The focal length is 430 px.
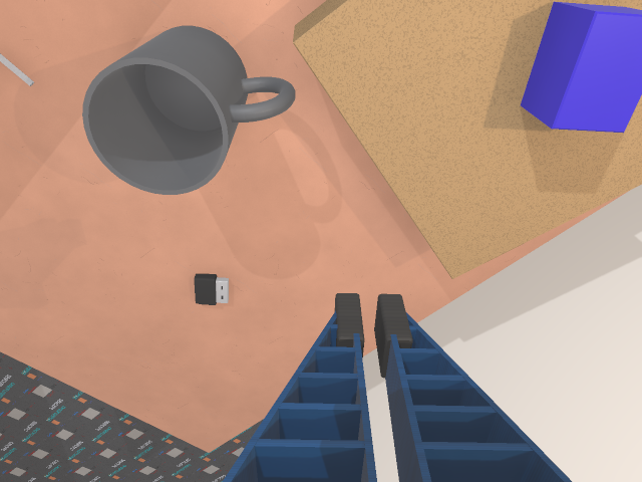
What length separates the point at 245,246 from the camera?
40.4cm

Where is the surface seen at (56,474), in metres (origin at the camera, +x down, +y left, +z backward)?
(1.080, 1.224, -2.010)

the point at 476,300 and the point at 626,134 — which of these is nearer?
the point at 626,134

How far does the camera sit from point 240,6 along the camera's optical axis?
11.56 inches

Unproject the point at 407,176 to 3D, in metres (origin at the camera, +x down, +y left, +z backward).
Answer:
(-0.044, -0.059, -0.296)

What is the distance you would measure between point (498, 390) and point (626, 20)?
489 millimetres

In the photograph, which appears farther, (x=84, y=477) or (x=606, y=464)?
(x=84, y=477)

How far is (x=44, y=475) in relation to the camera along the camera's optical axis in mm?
2012

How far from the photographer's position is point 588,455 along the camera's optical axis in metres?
0.462

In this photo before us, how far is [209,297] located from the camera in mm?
425

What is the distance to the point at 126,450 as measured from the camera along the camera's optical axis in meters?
1.918

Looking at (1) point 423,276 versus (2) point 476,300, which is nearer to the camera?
(1) point 423,276

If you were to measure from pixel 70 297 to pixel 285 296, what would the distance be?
0.213m

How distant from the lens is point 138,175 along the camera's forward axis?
259 mm

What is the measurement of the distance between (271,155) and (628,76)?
238mm

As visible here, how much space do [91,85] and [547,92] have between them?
24.3 centimetres

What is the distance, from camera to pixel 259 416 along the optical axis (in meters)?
0.553
